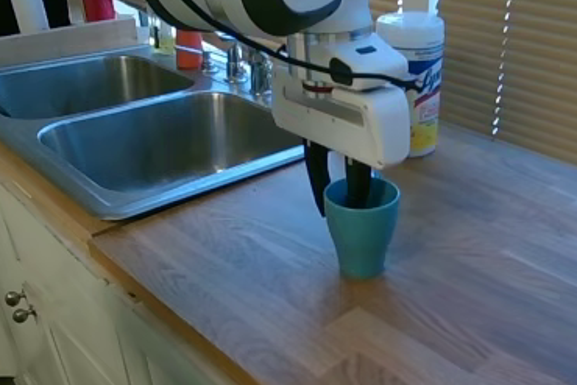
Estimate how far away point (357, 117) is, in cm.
59.9
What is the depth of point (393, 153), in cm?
58.6
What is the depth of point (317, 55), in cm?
57.6
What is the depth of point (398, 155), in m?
0.591
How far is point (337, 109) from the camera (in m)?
0.620
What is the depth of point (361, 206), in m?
0.670
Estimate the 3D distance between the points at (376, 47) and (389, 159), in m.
0.108
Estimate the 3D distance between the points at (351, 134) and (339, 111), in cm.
2.9
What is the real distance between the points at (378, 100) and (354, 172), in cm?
9.9
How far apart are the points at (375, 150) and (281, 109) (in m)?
0.165
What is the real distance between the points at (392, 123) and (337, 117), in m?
0.072
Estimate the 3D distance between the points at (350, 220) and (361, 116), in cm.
13.2
